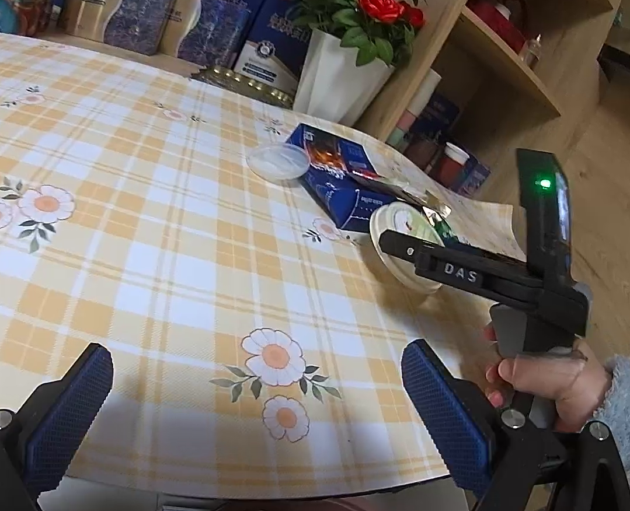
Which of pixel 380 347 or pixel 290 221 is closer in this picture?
pixel 380 347

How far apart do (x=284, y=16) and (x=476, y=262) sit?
0.759 meters

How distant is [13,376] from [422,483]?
0.759 feet

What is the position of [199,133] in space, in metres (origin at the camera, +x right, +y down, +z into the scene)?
(-0.123, -0.133, 0.360)

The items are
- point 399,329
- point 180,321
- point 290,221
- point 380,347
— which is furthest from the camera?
point 290,221

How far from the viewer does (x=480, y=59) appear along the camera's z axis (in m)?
0.826

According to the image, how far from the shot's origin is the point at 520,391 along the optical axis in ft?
0.723

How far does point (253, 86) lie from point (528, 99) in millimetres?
741

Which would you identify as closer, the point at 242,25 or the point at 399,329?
the point at 399,329

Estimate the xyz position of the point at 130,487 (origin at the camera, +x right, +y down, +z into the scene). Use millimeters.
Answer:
(-68, 94, 106)

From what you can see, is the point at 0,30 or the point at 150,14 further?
the point at 150,14

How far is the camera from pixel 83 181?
0.213m

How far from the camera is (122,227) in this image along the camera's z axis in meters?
0.205

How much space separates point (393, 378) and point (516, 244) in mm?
741

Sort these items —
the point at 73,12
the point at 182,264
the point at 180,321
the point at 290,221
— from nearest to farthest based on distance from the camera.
the point at 180,321, the point at 182,264, the point at 290,221, the point at 73,12

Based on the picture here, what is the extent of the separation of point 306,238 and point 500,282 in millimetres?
164

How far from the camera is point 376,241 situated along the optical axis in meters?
0.299

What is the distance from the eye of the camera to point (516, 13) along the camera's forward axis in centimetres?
75.4

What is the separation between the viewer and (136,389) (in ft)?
0.456

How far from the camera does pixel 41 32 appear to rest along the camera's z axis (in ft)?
1.560

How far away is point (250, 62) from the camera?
0.763m

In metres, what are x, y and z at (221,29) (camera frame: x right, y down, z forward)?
(-0.185, -0.491, 0.649)

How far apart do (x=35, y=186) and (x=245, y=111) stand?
355 mm
